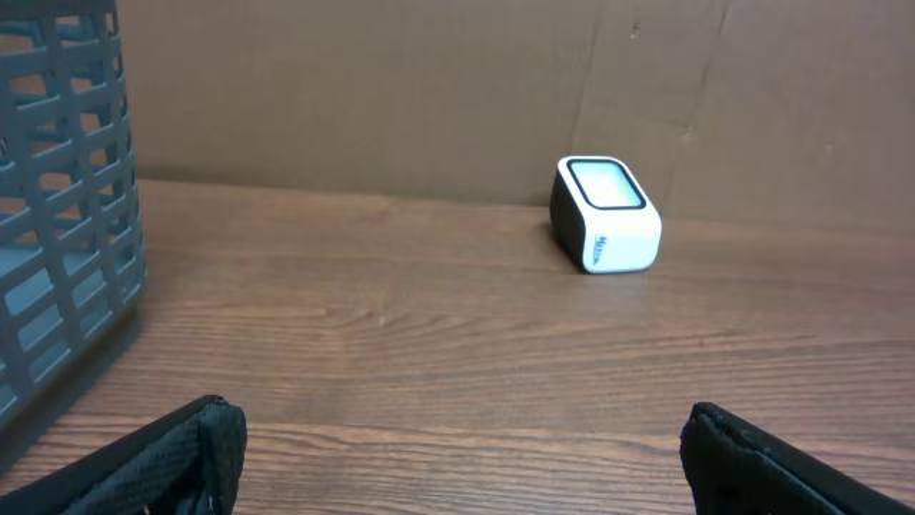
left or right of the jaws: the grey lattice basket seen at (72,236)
left
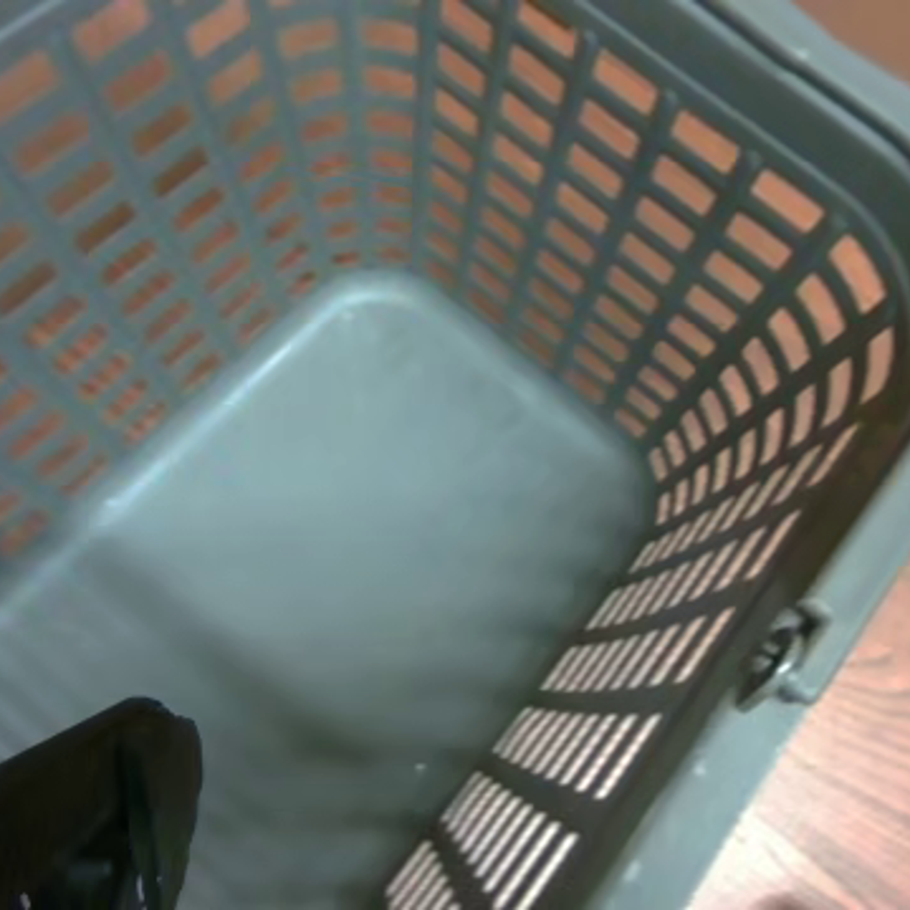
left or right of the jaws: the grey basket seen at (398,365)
left
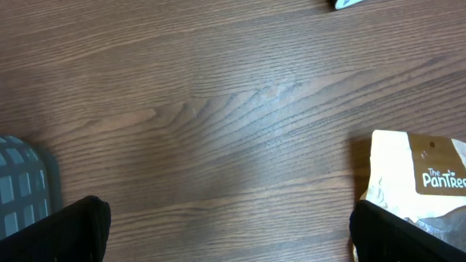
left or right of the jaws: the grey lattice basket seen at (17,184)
left
